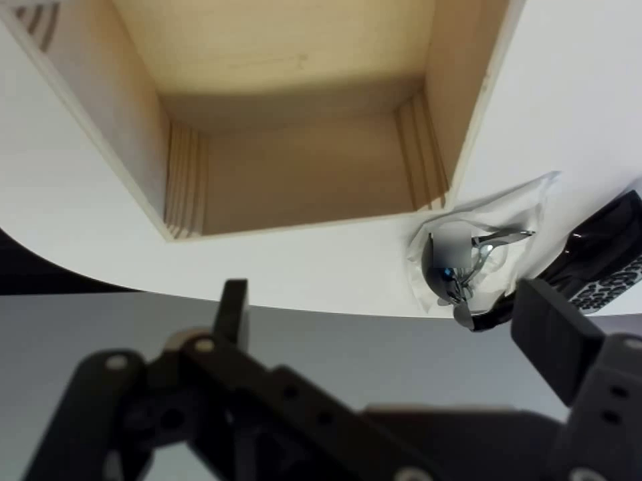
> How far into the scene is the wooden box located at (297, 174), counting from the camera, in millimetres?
About 226 millimetres from the camera.
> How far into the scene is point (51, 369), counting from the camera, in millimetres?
About 1779 millimetres from the camera.
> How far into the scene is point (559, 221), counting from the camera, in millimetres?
About 382 millimetres from the camera.
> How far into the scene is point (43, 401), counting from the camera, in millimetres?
About 1705 millimetres from the camera.
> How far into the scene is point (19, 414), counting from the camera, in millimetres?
About 1657 millimetres from the camera.
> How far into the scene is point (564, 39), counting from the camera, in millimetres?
About 218 millimetres from the camera.
